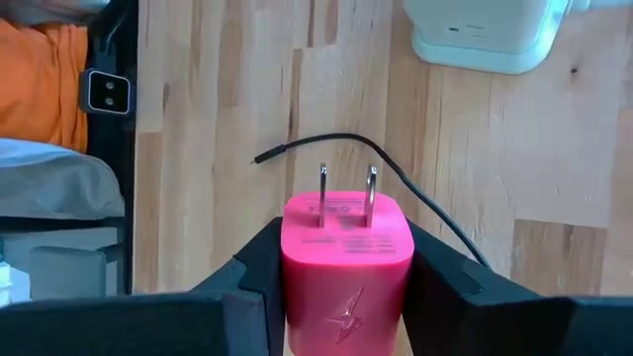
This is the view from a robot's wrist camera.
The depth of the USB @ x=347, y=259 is 75 millimeters.
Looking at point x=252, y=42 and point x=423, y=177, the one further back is point x=252, y=42.
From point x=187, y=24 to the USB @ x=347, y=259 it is 354 millimeters.
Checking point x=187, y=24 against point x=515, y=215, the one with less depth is point x=515, y=215.
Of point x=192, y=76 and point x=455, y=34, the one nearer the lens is point x=455, y=34.
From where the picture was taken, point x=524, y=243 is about 197 millimeters away.
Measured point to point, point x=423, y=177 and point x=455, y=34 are 92 millimeters apart.
